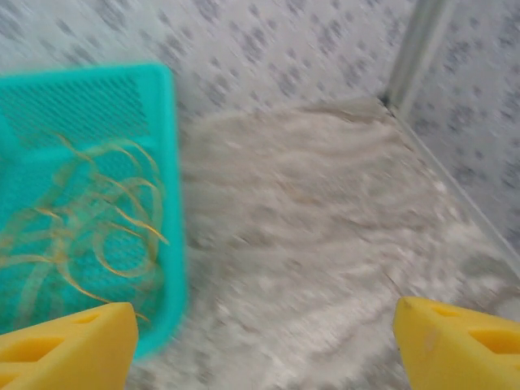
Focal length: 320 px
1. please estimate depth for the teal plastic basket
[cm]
About 41.2 cm.
